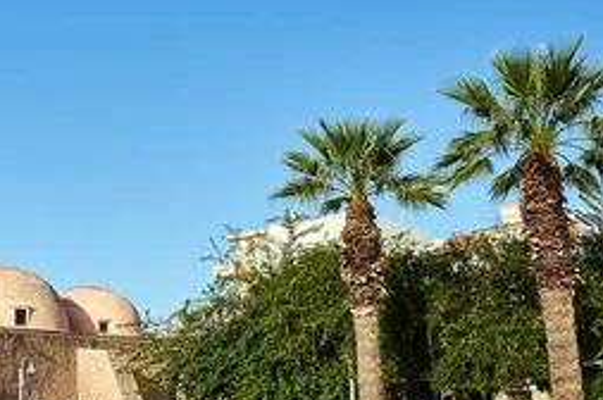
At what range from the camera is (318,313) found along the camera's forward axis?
33732mm

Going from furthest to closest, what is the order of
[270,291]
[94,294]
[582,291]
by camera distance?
[94,294] → [270,291] → [582,291]

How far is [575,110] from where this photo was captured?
21537 millimetres

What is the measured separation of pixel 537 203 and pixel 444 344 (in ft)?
33.1

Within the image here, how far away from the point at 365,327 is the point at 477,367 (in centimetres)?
675

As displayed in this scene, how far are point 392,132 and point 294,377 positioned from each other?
460 inches

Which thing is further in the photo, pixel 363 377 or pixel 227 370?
pixel 227 370

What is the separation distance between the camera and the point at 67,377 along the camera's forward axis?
50704 mm

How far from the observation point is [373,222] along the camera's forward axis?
82.5 feet

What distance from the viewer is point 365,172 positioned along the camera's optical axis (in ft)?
81.1

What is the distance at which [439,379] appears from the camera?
102 ft

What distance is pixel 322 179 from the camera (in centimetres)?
2500

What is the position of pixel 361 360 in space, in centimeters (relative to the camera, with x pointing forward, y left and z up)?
(2453, -123, -340)

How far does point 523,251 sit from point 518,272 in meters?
0.61

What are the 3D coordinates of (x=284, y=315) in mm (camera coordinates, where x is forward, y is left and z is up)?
(34138, 535, -3437)

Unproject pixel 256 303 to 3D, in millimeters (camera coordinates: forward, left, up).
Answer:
(35693, 1452, -3238)

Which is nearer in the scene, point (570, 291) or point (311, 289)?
point (570, 291)

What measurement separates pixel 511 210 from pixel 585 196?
24.9 m

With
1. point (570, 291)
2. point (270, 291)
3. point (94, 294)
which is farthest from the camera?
point (94, 294)

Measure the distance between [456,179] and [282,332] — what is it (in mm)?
12933

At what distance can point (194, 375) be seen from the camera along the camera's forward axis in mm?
36962

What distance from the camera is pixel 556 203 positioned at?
849 inches

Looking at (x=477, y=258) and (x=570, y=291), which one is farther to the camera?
(x=477, y=258)
